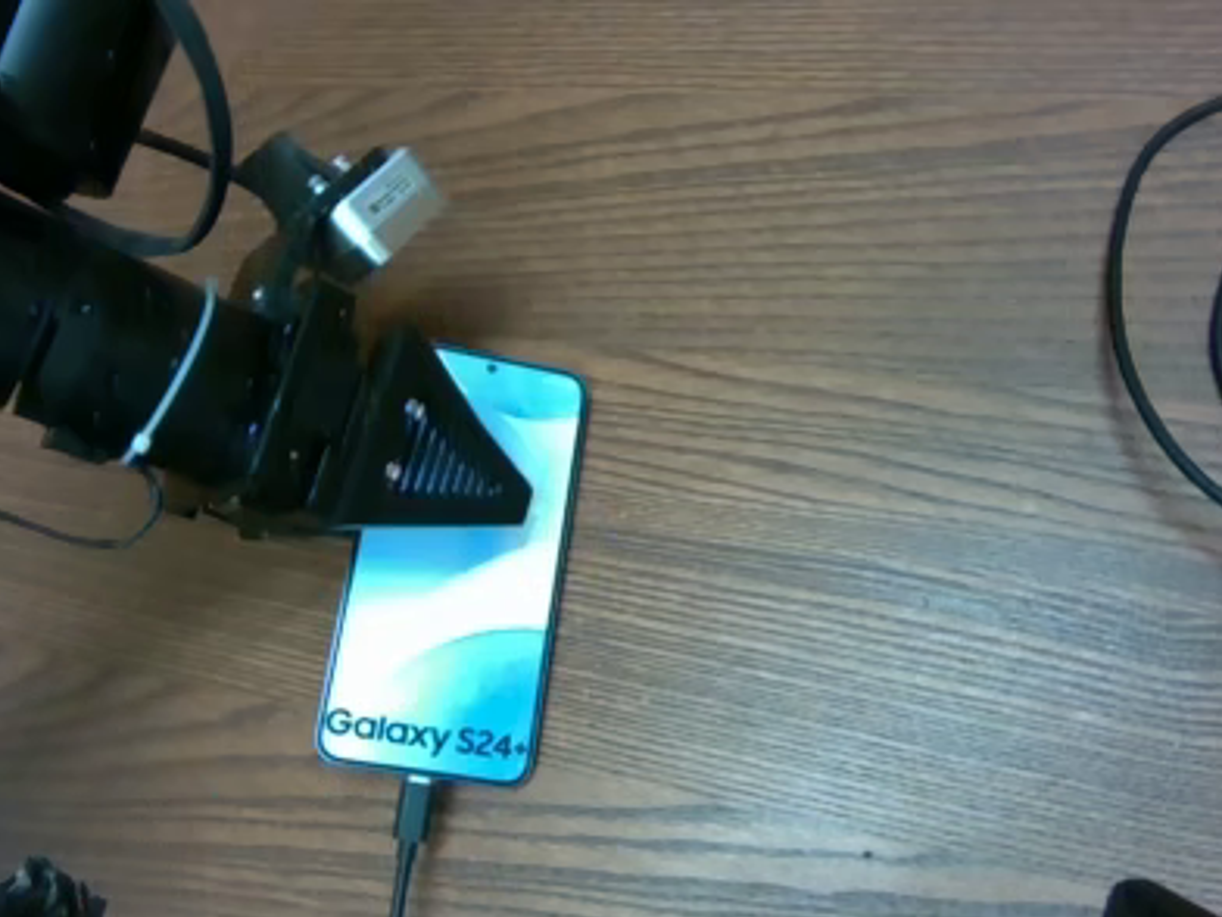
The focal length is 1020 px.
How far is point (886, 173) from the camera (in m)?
0.392
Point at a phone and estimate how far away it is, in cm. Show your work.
Pixel: (453, 587)
Endpoints: (356, 548), (559, 584)
Apparent size = sqrt((559 - 356)^2 + (584 - 548)^2) = 206 px
Real size ≈ 7.5 cm
Depth = focal length * real size / apparent size = 1020 * 7.5 / 206 = 37.1 cm
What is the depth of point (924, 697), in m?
0.337
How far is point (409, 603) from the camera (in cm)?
36.7
